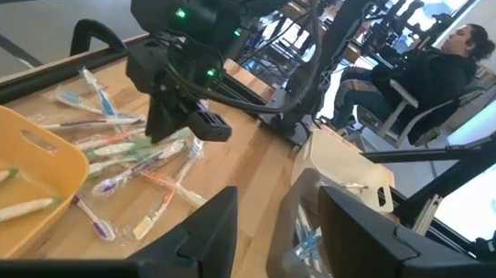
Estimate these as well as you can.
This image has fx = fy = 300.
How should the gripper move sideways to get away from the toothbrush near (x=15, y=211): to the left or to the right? right
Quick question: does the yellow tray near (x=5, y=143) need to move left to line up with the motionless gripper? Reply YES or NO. NO
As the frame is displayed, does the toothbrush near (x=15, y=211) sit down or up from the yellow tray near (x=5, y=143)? down
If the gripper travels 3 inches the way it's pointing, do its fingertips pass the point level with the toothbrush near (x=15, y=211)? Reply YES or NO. NO
